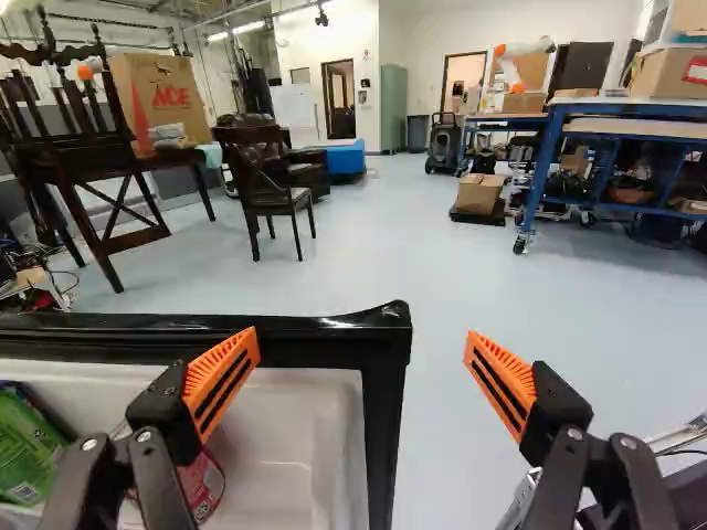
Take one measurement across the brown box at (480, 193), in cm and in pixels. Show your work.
Physical size ≈ 37.9 cm
Edges: (458, 189), (497, 196)
Size in pixels = √((497 − 458)² + (196 − 189)²) = 40 px
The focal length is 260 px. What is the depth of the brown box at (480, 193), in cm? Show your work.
Distance from the camera = focal length × physical size / size in pixels = 260 × 37.9 / 40 = 246.3 cm
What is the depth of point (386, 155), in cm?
718.6
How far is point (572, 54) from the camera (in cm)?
506.7
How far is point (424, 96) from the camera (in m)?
6.57
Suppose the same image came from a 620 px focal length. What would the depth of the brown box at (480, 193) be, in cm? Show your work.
Distance from the camera = focal length × physical size / size in pixels = 620 × 37.9 / 40 = 587.5 cm
